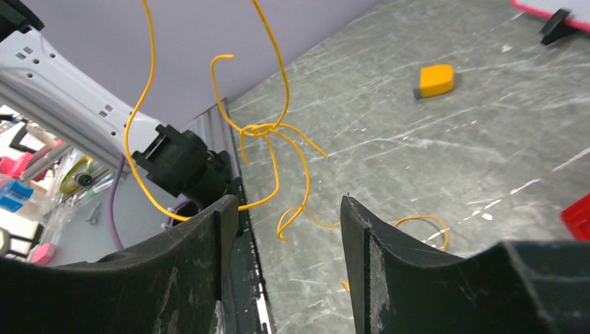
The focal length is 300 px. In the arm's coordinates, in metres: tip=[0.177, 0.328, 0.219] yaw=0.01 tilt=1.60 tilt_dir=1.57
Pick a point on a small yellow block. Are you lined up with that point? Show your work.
Small yellow block: at (435, 83)
Spot straight below the gripper: (391, 315)
Offset right in the picture ≈ 0.121 m
Offset up in the picture ≈ 0.271 m
Picture right, in the arm's axes = (cos(yaw), sin(yaw)) = (cos(0.01), sin(0.01)) = (1.000, 0.010)
Picture up, in the arm's axes = (-sin(yaw), cos(yaw)) = (-0.010, 1.000)
Move = offset right · picture right + offset up · picture up = 0.121 · (1.000, 0.010) + 0.271 · (-0.010, 1.000) = (0.118, 0.272) m
Target = tip + move = (0.177, 0.328) + (0.118, 0.272) = (0.295, 0.600) m
Length of the move = √(0.118² + 0.272²) = 0.296 m
Lined up (within 0.02 m)? 0.296 ≥ 0.02, so no
